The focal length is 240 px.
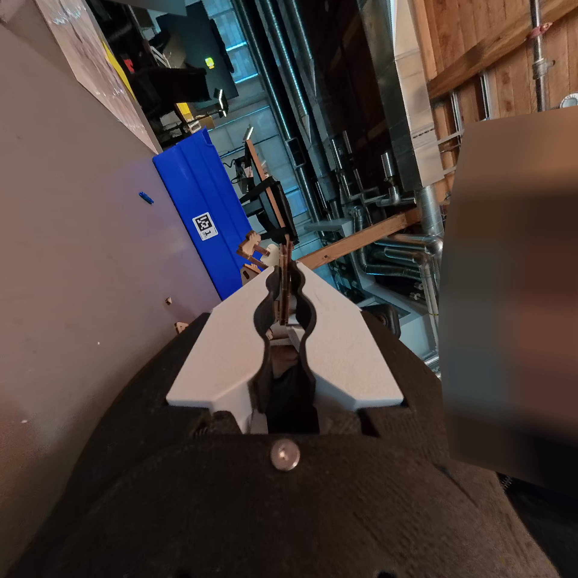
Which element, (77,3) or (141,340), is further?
(77,3)

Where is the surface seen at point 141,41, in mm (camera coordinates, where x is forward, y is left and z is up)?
(1839, 1120, 1878)

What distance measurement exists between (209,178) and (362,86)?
423.6 cm

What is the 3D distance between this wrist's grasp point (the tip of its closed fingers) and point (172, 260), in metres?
0.189

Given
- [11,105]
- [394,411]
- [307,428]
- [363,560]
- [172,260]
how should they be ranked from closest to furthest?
[363,560], [394,411], [11,105], [172,260], [307,428]

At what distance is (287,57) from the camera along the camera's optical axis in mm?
4411

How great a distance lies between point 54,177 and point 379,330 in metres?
0.200

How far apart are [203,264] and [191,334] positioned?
36.4 centimetres

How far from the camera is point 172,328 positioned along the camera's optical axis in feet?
0.675

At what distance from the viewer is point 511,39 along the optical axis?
1.750 m

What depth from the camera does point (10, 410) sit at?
0.252 ft

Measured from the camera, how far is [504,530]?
0.142 feet

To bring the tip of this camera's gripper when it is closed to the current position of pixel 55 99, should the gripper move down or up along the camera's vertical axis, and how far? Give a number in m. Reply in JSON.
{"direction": "up", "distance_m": 0.131}

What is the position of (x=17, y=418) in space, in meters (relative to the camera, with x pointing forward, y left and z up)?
(0.078, 0.087, -0.041)

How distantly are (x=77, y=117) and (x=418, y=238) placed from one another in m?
3.034

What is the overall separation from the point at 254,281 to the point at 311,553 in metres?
0.092

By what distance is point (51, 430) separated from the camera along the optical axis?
8.6 cm

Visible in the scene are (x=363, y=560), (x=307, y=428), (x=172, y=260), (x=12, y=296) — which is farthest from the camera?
(x=307, y=428)

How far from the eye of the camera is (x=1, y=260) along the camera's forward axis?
0.310 feet

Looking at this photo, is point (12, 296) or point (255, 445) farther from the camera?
point (12, 296)

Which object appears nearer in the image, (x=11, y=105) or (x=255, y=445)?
(x=255, y=445)

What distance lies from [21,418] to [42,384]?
0.013 m

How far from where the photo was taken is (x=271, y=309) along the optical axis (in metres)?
0.105

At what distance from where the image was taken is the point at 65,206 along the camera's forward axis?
0.144m

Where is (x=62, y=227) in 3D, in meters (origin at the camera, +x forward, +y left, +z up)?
(0.134, 0.126, 0.034)

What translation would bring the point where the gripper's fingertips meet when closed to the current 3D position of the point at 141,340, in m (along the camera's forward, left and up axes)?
(0.004, 0.096, -0.048)

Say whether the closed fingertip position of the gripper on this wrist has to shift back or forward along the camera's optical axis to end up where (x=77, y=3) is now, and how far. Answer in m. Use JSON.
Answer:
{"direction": "forward", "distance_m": 0.218}
